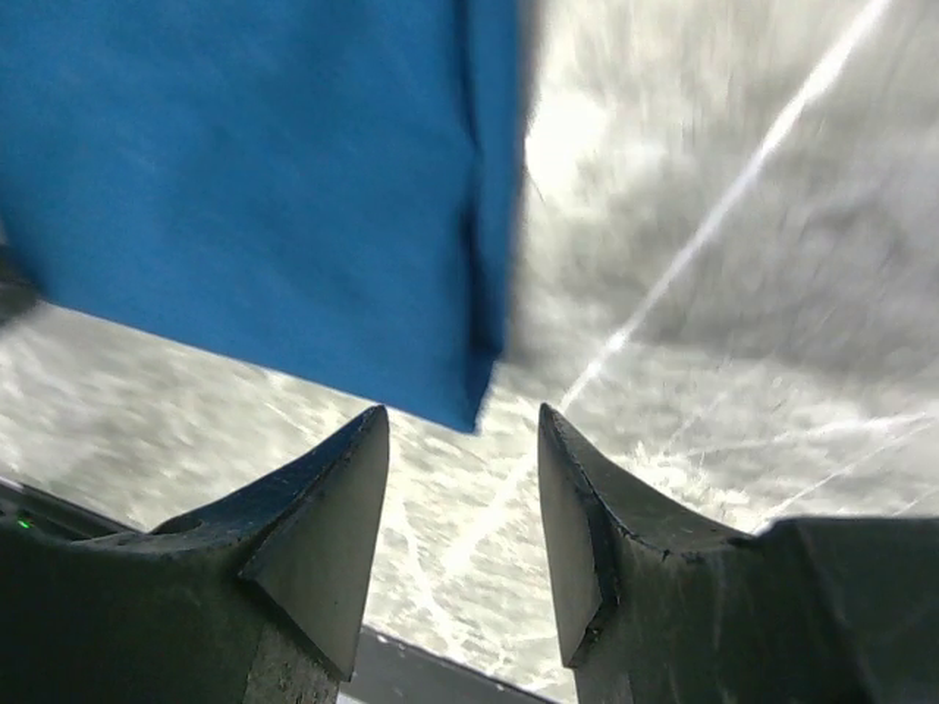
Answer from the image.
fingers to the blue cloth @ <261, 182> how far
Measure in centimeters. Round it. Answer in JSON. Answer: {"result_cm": 9}
